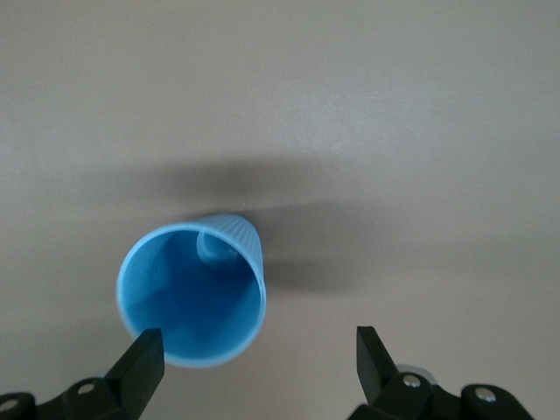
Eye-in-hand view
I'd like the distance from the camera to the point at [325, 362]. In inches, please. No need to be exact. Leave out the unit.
12
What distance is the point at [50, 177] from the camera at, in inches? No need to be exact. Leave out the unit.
11
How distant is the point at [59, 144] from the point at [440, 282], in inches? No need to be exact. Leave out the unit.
14
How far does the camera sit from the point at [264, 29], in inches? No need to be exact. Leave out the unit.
10
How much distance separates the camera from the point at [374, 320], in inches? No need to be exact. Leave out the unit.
12
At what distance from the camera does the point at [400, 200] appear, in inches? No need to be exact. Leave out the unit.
11
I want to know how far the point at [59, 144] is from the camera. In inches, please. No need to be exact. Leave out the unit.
11
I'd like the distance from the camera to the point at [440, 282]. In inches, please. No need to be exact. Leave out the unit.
12
